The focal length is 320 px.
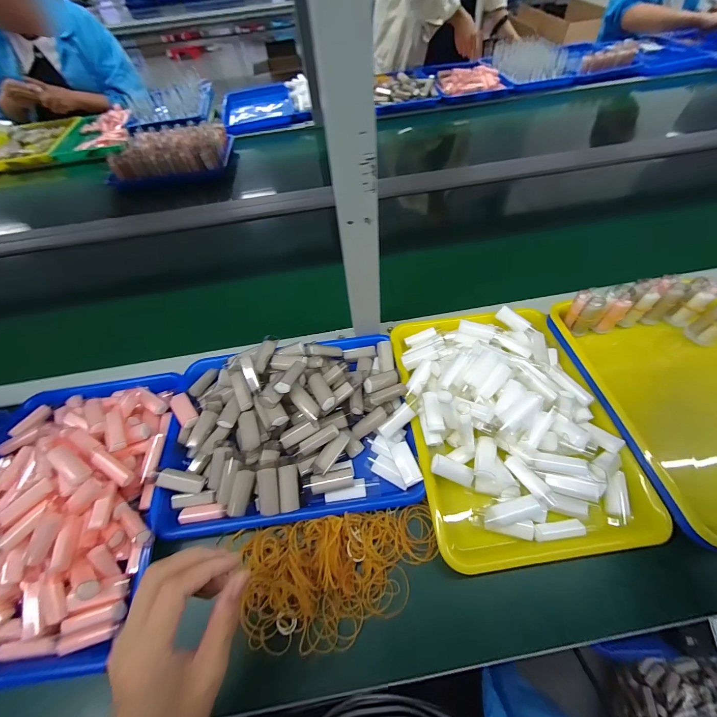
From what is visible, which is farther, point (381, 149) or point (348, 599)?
point (381, 149)

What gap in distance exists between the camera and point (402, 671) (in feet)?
1.148

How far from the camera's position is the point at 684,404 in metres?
0.497

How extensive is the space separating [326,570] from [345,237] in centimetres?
35.5

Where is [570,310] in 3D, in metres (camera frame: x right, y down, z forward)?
(0.307, -0.069, 0.453)

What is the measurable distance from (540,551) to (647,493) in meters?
0.141

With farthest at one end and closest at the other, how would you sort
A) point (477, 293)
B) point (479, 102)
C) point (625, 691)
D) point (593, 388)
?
point (477, 293) → point (479, 102) → point (625, 691) → point (593, 388)

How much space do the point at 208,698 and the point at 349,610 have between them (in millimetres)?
148

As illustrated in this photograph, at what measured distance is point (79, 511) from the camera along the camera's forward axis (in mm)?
350

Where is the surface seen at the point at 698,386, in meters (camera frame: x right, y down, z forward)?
(0.520, 0.043, 0.476)

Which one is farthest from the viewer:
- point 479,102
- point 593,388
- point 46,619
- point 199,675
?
point 479,102

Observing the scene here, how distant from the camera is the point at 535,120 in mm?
2146

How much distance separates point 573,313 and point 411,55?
1.210 meters

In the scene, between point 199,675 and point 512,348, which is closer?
point 199,675

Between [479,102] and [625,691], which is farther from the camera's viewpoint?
[479,102]

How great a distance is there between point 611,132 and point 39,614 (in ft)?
7.528

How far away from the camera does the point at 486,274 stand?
2.204m

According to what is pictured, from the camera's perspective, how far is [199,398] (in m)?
0.467

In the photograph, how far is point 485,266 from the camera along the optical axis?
219.5 centimetres

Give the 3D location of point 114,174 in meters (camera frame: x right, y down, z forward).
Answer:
(-0.630, -0.476, 0.827)

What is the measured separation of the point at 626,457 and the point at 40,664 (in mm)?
682

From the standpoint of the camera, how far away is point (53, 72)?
1036mm

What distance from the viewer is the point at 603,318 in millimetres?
446
